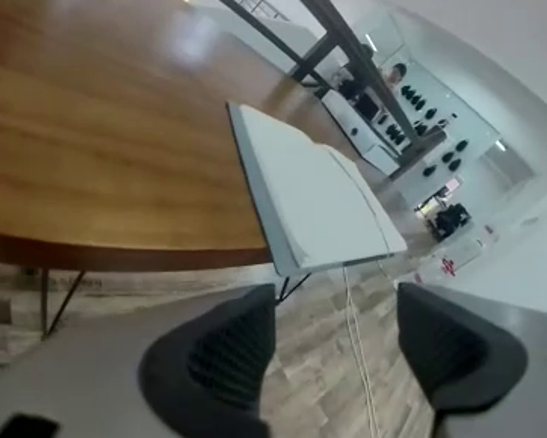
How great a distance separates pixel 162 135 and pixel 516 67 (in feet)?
8.640

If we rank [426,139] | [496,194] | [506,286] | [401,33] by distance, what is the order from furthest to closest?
[496,194] → [401,33] → [426,139] → [506,286]

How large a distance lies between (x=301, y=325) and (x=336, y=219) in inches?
38.87

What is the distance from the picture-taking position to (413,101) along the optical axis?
3.315 meters

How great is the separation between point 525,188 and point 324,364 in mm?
3691

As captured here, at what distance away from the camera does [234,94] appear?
0.961 feet

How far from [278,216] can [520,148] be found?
4282mm

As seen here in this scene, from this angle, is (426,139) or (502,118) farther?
(502,118)

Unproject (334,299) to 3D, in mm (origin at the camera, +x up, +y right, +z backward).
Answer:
(-490, 344, -1318)

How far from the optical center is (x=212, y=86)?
0.861 feet

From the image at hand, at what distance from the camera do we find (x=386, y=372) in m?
1.173

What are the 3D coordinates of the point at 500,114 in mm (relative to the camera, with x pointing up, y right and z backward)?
(1461, 3313, -2055)

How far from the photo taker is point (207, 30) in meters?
0.390

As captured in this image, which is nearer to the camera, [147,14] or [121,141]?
[121,141]

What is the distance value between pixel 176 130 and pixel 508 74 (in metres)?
2.596

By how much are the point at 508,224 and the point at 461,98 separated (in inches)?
93.74

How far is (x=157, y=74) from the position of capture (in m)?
0.198

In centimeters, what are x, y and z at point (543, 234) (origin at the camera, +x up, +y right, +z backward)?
(-24.8, 201.3, -101.2)

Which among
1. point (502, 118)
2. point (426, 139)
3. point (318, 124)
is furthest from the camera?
point (502, 118)

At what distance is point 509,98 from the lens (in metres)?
1.674

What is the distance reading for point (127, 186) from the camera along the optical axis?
12.4 centimetres

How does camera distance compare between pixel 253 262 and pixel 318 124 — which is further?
pixel 318 124

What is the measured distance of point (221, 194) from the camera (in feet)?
0.563
